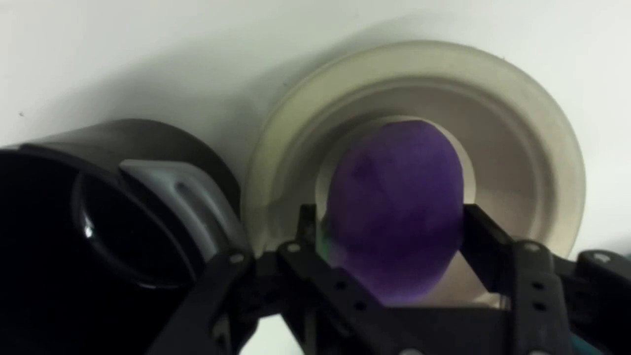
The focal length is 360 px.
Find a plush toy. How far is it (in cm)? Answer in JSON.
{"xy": [396, 192], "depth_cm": 14.1}
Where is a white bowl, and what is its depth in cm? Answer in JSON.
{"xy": [429, 61], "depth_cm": 14.5}
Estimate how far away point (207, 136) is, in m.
0.197
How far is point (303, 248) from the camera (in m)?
0.121
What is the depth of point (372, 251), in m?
0.147
